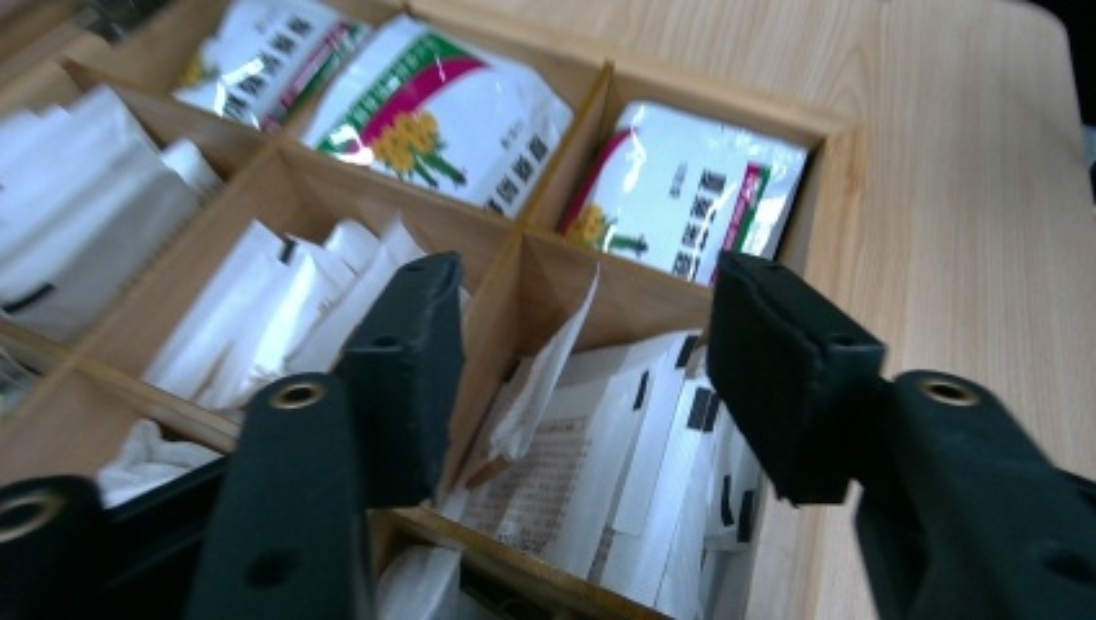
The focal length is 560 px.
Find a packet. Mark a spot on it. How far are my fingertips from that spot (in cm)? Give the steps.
Where the fingertips would meet: pixel (572, 286), depth ≈ 10.8 cm
Packet: pixel (686, 195), depth ≈ 16.4 cm
Ahead = object depth − fingertip depth = 16.4 − 10.8 = 5.6 cm
Right of the fingertips ≈ 3.6 cm
Down from the fingertips ≈ -2.9 cm
Distance = √(ahead² + right² + down²) = √(5.6² + 3.6² + (-2.9)²) = 7.3 cm
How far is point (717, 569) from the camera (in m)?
0.107
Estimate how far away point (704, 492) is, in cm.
11.3
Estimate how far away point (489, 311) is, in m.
0.134
